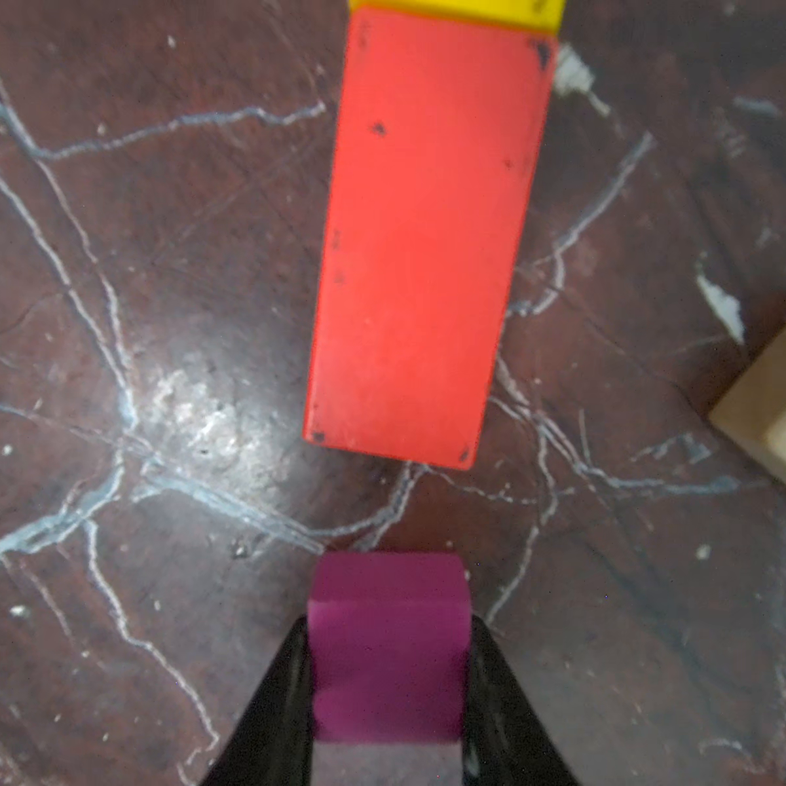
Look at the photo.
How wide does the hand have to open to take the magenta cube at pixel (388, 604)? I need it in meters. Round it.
Roughly 0.03 m
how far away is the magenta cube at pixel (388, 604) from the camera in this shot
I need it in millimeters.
Roughly 79 mm
